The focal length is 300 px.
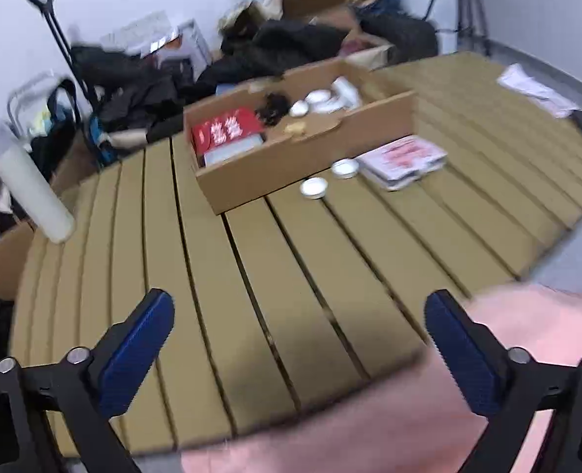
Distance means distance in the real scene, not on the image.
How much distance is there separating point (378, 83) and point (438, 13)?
109.0 centimetres

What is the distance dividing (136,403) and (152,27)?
106.2 centimetres

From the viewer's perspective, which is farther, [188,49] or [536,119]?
[188,49]

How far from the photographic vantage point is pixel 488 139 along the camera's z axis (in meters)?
0.373

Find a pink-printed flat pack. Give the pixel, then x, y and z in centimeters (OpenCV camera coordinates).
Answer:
(402, 157), at (14.1, -9.8, 35.6)

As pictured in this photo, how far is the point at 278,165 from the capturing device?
0.355m

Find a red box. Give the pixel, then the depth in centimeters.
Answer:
(225, 130), 44.2 centimeters

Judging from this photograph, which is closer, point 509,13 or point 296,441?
point 296,441

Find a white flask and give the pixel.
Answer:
(34, 187)

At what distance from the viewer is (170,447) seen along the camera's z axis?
20.5 cm

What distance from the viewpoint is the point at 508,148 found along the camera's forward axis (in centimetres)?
35.4

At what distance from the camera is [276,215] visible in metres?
0.358

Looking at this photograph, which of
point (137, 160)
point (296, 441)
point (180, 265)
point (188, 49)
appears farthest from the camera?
point (188, 49)

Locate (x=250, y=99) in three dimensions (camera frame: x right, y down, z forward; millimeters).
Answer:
(-71, -236, 483)

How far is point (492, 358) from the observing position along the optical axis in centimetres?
6.4

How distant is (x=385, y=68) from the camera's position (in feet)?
1.926

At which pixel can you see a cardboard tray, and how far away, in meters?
[311,167], 0.377 meters

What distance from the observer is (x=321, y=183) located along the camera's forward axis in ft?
1.202

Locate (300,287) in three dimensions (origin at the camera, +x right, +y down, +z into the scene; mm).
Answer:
(9, 49, 291)

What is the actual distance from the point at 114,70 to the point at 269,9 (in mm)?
459

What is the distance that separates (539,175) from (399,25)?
20.53 inches

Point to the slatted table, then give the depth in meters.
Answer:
(252, 285), 0.302 meters
